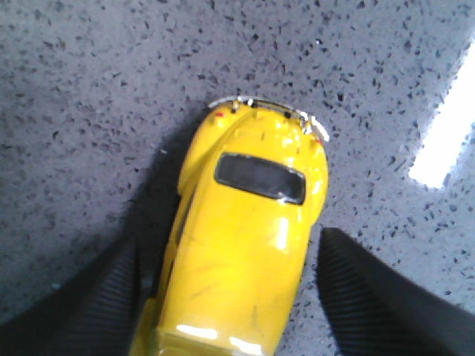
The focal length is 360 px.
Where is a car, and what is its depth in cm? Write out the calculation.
Pixel: (253, 181)
Edge pixels: (174, 220), (305, 256)
Size in pixels = sqrt((305 - 174)**2 + (256 - 220)**2) = 136 px
True size ~ 3.9 cm
Distance from the camera = focal length * true size / size in pixels = 360 * 3.9 / 136 = 10.3 cm
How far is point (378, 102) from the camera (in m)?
0.13
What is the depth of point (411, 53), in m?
0.13
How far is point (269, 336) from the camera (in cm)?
9.9
